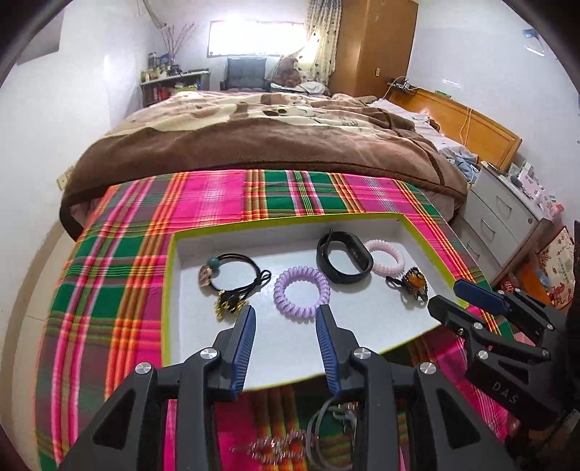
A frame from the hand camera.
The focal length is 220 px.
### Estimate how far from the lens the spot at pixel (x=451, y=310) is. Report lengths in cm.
12.5

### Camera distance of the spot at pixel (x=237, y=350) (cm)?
8.2

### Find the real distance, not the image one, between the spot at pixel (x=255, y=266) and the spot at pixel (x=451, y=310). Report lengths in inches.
7.0

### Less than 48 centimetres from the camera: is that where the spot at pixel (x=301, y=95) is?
no

